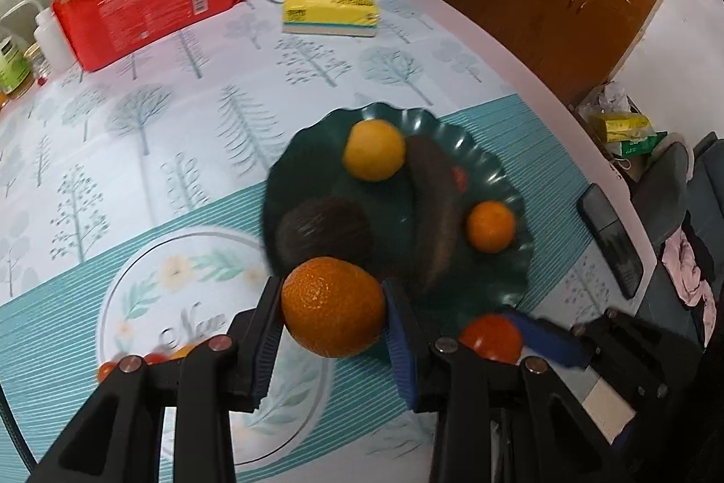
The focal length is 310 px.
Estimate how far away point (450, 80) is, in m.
0.368
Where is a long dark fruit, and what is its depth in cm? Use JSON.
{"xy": [435, 216], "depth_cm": 22.0}
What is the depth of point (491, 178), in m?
0.272
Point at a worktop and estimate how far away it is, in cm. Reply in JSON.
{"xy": [181, 111], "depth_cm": 30.8}
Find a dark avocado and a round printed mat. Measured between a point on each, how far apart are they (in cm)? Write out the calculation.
Dark avocado: at (326, 228), depth ≈ 19.5 cm
Round printed mat: at (191, 270), depth ≈ 23.0 cm
Offset in the image plane ≈ 11.7 cm
Depth offset = 23.0 − 19.5 = 3.5 cm
Straight-line distance = √(offset in the image plane² + depth offset²) = √(11.7² + 3.5²) = 12.2 cm
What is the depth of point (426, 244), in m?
0.219
